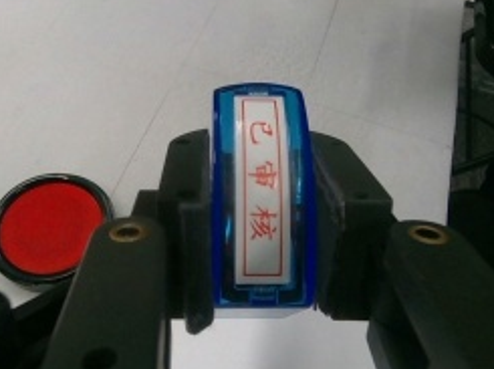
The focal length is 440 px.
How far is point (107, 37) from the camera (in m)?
0.331
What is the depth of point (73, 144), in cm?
28.1
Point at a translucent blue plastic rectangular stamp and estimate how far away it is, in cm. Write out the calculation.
Location: (263, 192)
Edges: (264, 83), (264, 313)
Size in pixels = 313 - 83 = 230 px
Real size ≈ 5.6 cm
Distance = focal length × real size / size in pixels = 440 × 5.6 / 230 = 10.7 cm
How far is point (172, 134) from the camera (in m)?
0.290
